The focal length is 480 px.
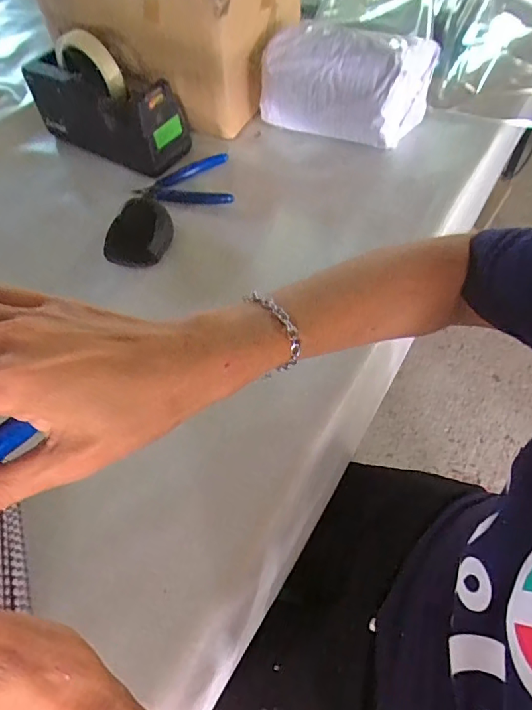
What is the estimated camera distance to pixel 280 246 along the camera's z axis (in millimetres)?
525

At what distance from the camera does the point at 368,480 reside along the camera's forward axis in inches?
21.60

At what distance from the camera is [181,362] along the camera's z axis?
235 millimetres

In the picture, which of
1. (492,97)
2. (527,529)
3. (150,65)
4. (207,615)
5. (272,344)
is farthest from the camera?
(492,97)

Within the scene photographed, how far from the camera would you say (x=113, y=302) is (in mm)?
488

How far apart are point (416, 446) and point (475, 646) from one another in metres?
0.93

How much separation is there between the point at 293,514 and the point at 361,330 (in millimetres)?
163

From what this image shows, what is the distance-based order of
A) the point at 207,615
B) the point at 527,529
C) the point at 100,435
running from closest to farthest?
the point at 100,435, the point at 527,529, the point at 207,615

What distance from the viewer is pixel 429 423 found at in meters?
1.24

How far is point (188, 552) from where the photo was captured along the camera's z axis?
0.35 m

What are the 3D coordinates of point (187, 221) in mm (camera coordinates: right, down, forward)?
(-88, -149, 541)

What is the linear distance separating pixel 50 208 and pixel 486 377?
1084mm

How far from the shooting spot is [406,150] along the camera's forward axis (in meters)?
0.58

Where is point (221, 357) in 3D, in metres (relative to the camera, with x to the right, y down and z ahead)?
(-0.023, 0.001, 0.246)

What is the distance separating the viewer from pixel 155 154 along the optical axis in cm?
56.7

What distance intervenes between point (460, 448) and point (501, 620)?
3.119ft

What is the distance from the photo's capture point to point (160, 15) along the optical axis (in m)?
0.51

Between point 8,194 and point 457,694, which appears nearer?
point 457,694

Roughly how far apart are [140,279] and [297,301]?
0.868 feet

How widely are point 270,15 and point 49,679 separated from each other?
660 mm

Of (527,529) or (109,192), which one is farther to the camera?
(109,192)

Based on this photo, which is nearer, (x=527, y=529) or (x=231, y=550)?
(x=527, y=529)

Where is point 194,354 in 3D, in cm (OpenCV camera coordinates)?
(-3.5, 0.0, 24.0)
